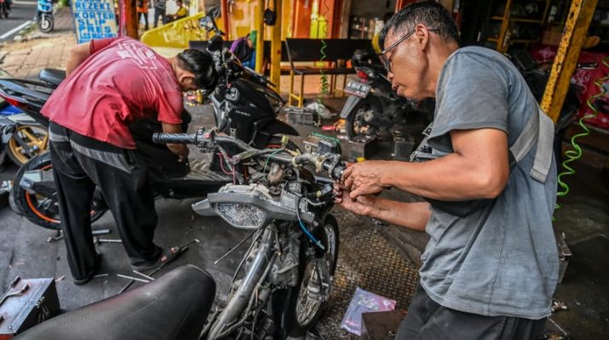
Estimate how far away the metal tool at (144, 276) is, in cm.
307.2
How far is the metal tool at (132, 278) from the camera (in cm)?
303.1
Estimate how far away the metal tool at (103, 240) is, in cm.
343.0
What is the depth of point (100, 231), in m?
3.513
